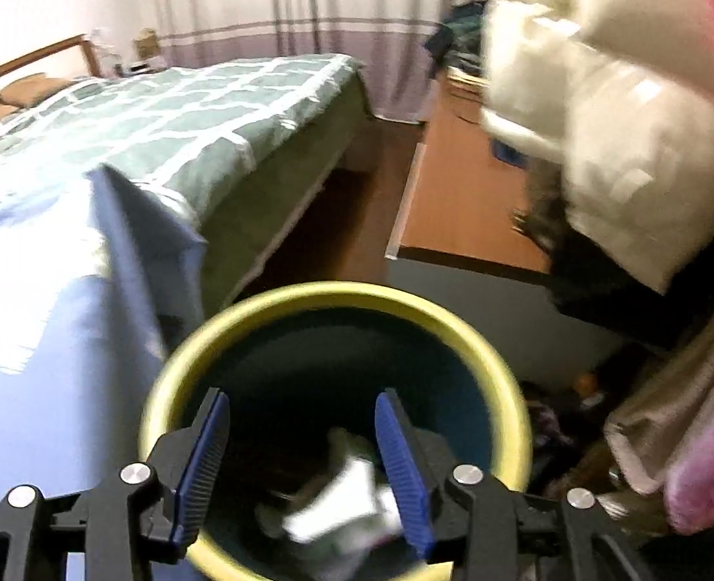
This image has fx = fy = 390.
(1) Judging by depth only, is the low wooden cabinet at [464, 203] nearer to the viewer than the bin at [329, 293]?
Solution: No.
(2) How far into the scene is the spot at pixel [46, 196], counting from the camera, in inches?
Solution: It's about 12.3 inches away.
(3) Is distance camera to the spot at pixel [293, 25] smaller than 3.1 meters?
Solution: Yes.
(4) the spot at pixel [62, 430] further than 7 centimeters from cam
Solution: Yes.
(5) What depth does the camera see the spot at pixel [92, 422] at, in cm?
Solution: Its depth is about 16.1 centimeters.
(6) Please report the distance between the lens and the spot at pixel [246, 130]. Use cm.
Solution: It's about 94.3 centimeters away.
